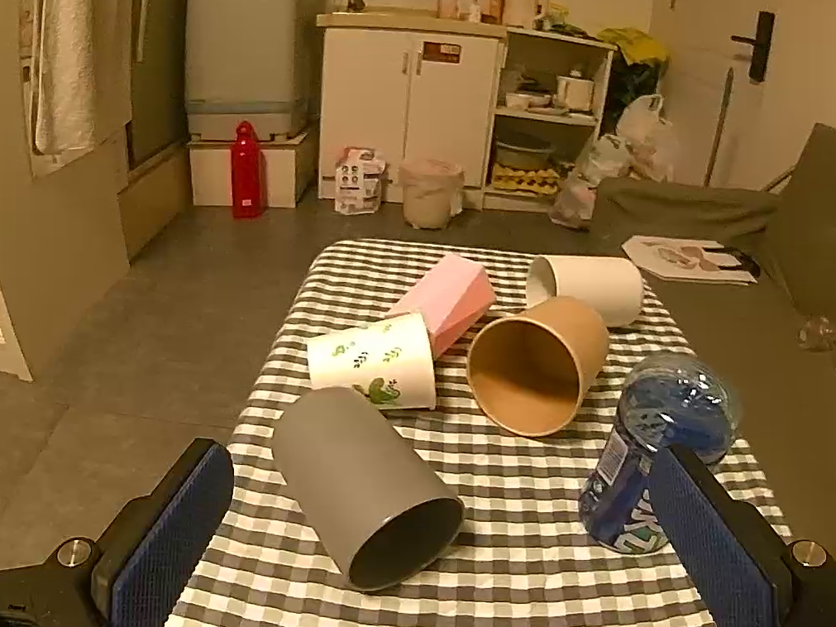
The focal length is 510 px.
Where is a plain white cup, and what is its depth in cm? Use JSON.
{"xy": [607, 284], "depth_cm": 45.6}
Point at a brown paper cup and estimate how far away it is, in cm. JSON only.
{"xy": [533, 363], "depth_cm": 41.9}
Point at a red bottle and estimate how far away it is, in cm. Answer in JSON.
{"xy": [244, 154], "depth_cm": 180.2}
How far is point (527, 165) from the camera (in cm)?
219.9
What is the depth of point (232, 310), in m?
1.36
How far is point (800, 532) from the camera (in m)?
0.50
